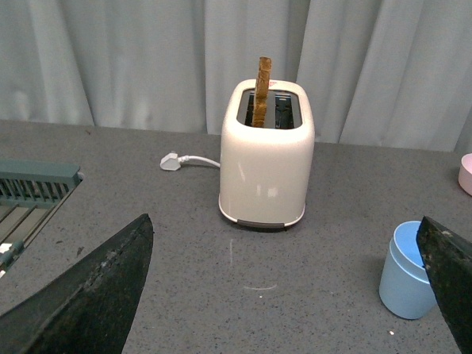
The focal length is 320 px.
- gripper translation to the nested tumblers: right by 16.1 cm, down by 20.2 cm, forward by 16.2 cm
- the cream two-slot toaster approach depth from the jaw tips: 28.8 cm
